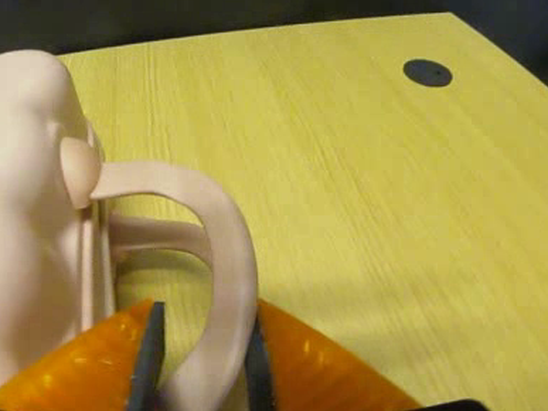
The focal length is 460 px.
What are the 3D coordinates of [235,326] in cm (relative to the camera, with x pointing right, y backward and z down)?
(-1.0, -12.7, 4.1)

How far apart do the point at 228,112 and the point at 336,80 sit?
117 mm

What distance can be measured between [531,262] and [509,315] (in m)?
0.052

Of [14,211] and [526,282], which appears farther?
[526,282]

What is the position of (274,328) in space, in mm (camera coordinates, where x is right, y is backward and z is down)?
(1, -128, 41)

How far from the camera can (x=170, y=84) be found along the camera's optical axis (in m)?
0.395

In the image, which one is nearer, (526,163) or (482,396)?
(482,396)

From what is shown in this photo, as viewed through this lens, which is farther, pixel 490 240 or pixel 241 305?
pixel 490 240

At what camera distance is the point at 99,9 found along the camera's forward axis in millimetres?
381

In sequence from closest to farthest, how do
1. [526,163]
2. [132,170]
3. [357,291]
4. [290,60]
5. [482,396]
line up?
[132,170]
[482,396]
[357,291]
[526,163]
[290,60]

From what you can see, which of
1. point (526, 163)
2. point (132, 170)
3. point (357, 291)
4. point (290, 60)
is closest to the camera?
point (132, 170)

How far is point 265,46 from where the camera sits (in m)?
0.441

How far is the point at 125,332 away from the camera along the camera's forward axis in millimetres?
120

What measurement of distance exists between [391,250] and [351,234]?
30 mm

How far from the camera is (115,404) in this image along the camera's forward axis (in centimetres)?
8.6

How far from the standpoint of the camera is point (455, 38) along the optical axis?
480 millimetres

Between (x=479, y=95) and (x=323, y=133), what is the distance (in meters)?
0.183

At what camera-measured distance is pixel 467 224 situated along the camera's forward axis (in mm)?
306

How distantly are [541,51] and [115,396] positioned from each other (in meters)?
0.763

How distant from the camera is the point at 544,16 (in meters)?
0.545

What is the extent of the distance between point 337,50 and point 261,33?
8.7 cm

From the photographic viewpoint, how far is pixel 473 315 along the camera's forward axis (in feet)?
0.844

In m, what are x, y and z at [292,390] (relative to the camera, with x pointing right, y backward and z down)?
(0.005, -0.097, 0.049)
